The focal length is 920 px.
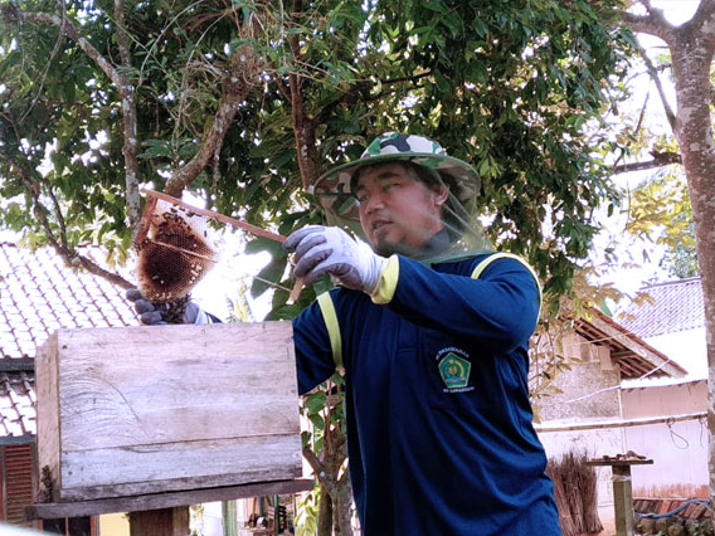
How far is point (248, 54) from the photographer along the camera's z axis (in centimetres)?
392

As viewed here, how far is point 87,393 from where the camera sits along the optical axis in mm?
2052

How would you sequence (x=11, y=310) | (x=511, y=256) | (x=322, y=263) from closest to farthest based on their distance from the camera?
1. (x=322, y=263)
2. (x=511, y=256)
3. (x=11, y=310)

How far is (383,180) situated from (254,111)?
2.49 meters

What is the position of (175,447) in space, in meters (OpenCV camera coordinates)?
(-0.42, 0.41, 2.13)

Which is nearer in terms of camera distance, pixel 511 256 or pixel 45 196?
pixel 511 256

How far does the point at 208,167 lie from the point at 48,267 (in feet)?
28.3

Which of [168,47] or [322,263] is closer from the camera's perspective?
[322,263]

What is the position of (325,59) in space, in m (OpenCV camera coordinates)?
(-0.14, -0.91, 3.99)

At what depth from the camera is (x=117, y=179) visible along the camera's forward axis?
195 inches

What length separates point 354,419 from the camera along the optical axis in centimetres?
250

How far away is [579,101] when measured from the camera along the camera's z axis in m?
4.17

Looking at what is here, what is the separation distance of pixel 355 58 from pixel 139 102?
108 centimetres

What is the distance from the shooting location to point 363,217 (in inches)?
100

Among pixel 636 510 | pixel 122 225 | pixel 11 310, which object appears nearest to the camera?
pixel 122 225

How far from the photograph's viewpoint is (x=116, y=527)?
37.6 feet

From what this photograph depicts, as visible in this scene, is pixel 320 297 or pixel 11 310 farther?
pixel 11 310

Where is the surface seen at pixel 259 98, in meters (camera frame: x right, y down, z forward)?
(-0.50, -0.87, 4.75)

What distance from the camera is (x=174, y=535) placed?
2.18 m

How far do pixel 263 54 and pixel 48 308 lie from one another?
8.10 meters

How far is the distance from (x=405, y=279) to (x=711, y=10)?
6.37m

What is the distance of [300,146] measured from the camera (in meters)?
4.30

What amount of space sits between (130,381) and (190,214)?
55cm
